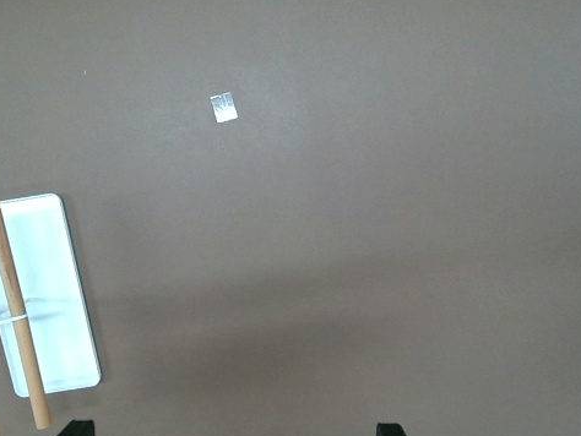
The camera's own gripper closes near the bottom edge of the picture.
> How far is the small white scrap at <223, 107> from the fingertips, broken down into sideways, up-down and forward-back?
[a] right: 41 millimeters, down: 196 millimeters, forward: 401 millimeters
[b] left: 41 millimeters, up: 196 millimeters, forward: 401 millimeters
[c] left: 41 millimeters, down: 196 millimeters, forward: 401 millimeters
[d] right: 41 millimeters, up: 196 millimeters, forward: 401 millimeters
[b] left: 41 millimeters, up: 196 millimeters, forward: 401 millimeters
